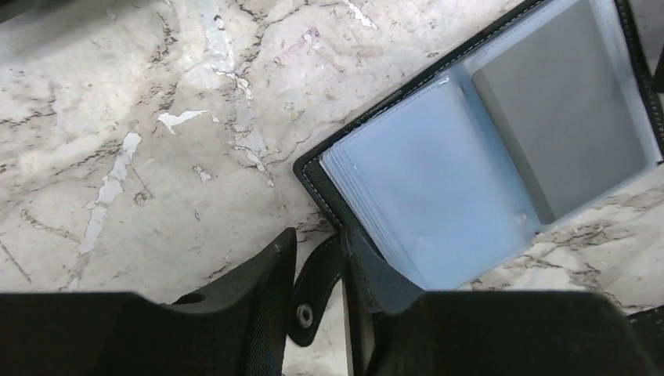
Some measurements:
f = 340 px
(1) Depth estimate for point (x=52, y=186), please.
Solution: 0.146 meters
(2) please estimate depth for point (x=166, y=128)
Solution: 0.144 meters
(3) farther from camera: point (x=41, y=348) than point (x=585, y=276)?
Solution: no
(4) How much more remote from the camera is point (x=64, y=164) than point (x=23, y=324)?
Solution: 0.112 meters
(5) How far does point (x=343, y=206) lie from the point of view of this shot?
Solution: 0.158 meters
